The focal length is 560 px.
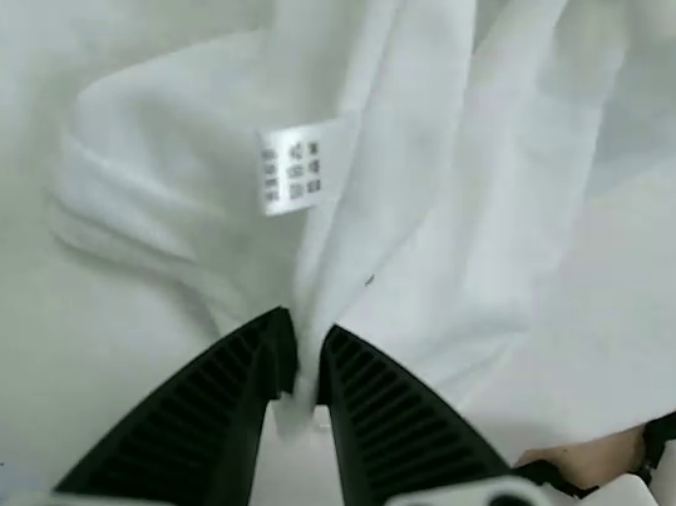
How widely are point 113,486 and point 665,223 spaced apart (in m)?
0.171

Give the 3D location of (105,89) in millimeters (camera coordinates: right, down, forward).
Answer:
(-62, -43, 150)

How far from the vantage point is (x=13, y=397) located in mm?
203

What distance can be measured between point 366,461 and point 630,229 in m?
0.131

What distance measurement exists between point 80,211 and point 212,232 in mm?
39

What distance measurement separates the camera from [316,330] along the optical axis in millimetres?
138

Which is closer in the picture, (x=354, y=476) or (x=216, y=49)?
(x=354, y=476)

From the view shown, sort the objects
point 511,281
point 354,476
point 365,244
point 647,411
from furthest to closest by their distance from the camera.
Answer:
point 647,411, point 511,281, point 365,244, point 354,476

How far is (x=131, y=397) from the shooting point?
0.670ft

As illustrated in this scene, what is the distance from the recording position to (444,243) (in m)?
0.164

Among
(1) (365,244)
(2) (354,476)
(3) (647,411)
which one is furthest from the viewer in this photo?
(3) (647,411)

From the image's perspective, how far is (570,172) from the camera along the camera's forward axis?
6.47 inches

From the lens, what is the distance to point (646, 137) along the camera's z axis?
0.543 feet

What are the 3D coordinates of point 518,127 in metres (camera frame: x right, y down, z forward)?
(0.050, -0.035, 0.158)

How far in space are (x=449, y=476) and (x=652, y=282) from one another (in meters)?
0.136

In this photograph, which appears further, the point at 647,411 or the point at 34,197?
the point at 647,411

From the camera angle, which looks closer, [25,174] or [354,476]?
[354,476]

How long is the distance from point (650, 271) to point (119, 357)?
18.0cm

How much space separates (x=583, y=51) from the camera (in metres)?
0.151

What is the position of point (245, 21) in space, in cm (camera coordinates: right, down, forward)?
(-2.5, -6.1, 15.0)

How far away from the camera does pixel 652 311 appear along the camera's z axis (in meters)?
0.192

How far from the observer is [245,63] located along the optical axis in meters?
0.148

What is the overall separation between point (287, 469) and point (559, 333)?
0.372 feet
